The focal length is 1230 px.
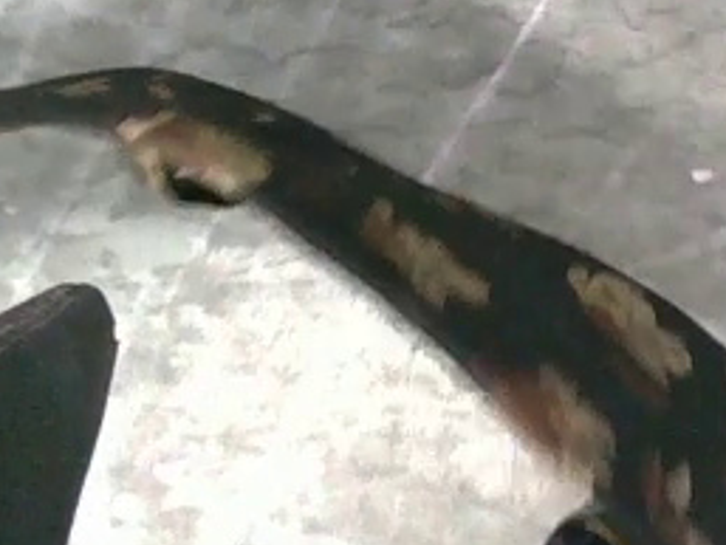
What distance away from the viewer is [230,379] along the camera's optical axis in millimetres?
309

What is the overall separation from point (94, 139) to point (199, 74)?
0.034m

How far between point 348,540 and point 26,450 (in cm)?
18.5

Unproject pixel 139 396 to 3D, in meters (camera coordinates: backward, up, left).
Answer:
(-0.320, -0.031, 0.055)

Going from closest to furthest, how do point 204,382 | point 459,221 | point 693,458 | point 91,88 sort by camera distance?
point 693,458
point 459,221
point 91,88
point 204,382

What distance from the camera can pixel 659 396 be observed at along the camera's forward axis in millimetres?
223

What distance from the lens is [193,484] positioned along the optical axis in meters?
0.320

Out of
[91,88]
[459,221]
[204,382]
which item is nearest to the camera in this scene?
[459,221]

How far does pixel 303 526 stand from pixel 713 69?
0.150 meters

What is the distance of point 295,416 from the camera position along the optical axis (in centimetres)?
30.5

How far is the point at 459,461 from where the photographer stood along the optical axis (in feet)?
0.953

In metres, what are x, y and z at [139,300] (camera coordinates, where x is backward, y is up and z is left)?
(-0.313, -0.006, 0.054)

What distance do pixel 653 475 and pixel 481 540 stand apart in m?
0.091

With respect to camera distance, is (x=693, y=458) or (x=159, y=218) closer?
(x=693, y=458)

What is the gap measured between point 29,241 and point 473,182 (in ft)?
0.392

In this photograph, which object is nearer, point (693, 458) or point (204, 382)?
point (693, 458)

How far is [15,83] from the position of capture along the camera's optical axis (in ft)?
1.023

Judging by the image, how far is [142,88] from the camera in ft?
0.920

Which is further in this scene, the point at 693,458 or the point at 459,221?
the point at 459,221

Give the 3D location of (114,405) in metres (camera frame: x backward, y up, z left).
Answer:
(-0.324, -0.033, 0.062)

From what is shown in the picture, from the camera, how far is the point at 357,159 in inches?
10.52

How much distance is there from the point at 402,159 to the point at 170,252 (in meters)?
0.066

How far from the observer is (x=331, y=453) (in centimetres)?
30.3
